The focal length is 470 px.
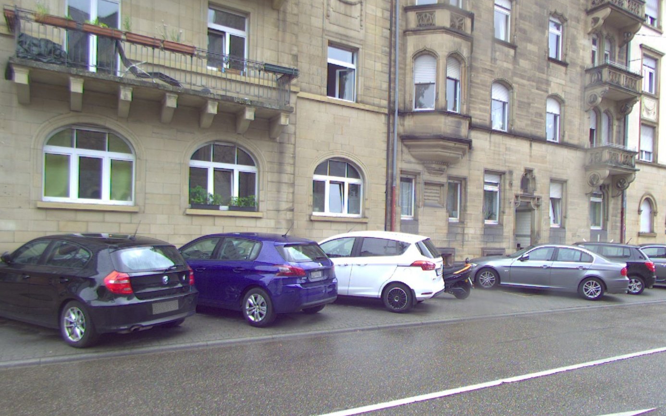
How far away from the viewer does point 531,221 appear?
20.7 m

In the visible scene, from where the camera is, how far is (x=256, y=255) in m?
8.04

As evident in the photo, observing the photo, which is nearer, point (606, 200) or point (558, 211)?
point (558, 211)

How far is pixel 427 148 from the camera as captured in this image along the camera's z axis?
55.6ft

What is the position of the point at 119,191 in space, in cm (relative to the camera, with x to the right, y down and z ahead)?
(-554, -39, 1265)

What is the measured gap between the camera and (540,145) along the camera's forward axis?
20886mm

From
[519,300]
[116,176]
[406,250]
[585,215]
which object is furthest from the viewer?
[585,215]

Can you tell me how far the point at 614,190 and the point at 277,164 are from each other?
18186 mm

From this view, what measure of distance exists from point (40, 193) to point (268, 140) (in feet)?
19.3

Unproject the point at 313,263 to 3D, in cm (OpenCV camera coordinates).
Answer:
(-33, 93, 809)

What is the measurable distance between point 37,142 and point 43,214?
5.35 feet

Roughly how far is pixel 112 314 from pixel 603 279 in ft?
39.0

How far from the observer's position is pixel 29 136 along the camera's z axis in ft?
37.3

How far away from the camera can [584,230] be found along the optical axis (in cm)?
2245

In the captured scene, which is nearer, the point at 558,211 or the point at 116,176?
the point at 116,176

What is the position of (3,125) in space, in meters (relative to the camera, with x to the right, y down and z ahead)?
(-7.38, -1.76, 11.13)

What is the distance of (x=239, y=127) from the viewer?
1351 cm

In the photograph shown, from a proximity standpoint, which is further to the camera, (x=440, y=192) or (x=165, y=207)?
(x=440, y=192)

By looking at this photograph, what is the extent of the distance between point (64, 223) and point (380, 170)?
9584 mm

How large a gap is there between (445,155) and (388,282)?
9.02 metres

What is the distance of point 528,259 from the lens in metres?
13.0

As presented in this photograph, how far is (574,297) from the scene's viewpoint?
12.2m

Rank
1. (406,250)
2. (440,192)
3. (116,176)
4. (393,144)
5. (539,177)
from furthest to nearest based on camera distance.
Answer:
(539,177), (440,192), (393,144), (116,176), (406,250)
